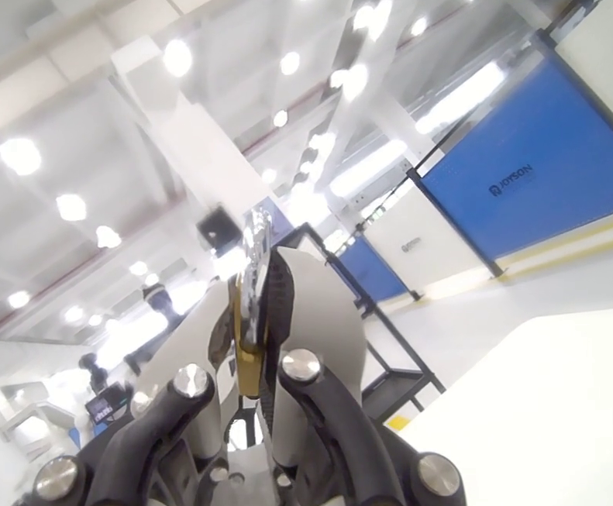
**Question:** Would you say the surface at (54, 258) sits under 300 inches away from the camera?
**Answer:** Yes

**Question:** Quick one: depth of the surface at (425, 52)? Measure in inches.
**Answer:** 201.0 inches

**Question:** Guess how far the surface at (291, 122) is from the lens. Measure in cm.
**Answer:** 495.0 centimeters

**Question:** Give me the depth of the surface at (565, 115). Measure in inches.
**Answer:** 87.0 inches

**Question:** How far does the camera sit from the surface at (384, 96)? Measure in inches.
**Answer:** 209.6 inches

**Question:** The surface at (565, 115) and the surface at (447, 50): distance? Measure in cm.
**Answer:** 374.4 centimeters

